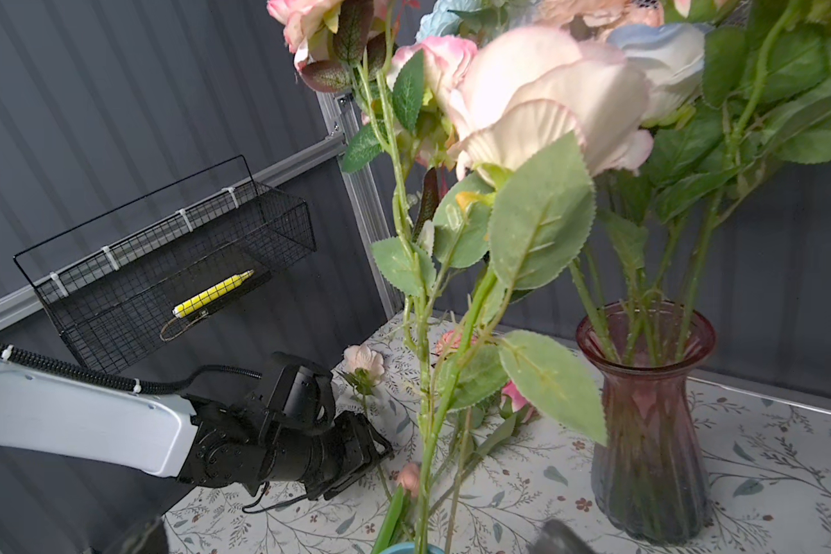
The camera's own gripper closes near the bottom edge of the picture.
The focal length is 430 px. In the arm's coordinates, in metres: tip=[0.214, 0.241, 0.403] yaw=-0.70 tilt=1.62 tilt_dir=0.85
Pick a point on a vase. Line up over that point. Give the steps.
Vase: pixel (649, 472)
Spot straight below the gripper: below the picture
Offset right in the picture ~ 0.188 m
Offset up in the picture ~ 0.232 m
Picture right, in the arm's axes = (cos(yaw), sin(yaw)) = (cos(-0.70), sin(-0.70)) = (0.765, -0.644)
Picture up, in the arm's axes = (-sin(yaw), cos(yaw)) = (0.644, 0.765)
Move = offset right * picture right + offset up * picture up = 0.188 * (0.765, -0.644) + 0.232 * (0.644, 0.765) = (0.293, 0.056) m
Target = tip + move = (0.214, 0.241) + (0.293, 0.056) = (0.507, 0.297) m
Length of the move = sqrt(0.293**2 + 0.056**2) = 0.298 m
Already lined up (within 0.02 m)? 0.298 >= 0.02, so no
